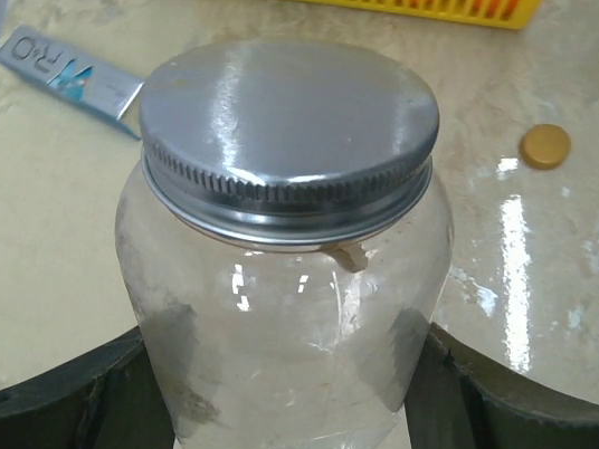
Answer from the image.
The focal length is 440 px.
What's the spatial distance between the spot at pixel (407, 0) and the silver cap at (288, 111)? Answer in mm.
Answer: Around 413 millimetres.
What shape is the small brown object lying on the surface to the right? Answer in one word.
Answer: Round
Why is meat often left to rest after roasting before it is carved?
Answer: Resting helps the meat keep more of its juices when it is cut.
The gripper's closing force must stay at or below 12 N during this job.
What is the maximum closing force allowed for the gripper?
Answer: 12 N
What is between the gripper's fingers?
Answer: A clear jar with a metal lid
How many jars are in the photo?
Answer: One jar
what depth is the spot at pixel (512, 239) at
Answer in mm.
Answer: Around 364 millimetres.
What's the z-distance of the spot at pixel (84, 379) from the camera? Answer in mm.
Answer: Around 86 millimetres.
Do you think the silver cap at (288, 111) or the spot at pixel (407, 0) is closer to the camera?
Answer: The silver cap at (288, 111).
